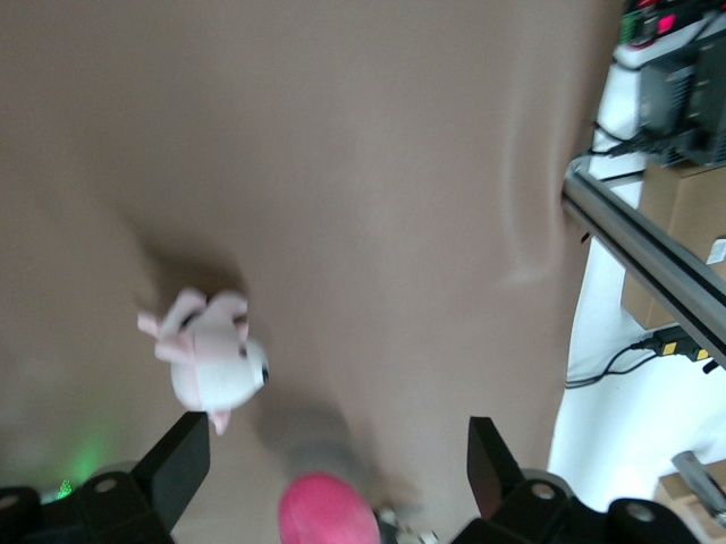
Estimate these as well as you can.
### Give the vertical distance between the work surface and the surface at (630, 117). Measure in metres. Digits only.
0.000

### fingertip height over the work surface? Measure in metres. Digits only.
0.389

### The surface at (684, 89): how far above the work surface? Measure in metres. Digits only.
0.033

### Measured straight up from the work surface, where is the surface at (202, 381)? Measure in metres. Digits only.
0.153

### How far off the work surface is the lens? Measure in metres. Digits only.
0.476

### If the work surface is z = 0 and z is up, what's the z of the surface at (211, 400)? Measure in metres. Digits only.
0.162

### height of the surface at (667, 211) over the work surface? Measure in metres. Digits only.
0.046

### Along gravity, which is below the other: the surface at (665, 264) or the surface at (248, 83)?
surface at (248, 83)

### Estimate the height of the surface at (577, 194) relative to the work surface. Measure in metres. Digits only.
0.026

